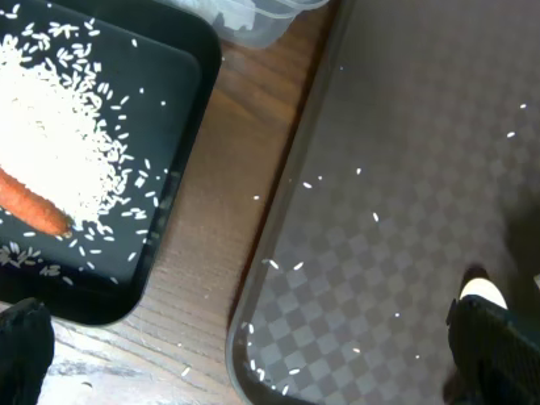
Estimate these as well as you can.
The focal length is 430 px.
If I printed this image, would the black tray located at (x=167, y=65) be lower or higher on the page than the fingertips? The black tray located at (x=167, y=65) is higher in the image.
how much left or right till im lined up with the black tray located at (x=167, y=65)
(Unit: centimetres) Just about 5.3 centimetres to the left.
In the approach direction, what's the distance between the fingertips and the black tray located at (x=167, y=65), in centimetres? The black tray located at (x=167, y=65) is 21.7 centimetres ahead.
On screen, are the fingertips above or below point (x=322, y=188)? In the picture, the fingertips are below point (x=322, y=188).
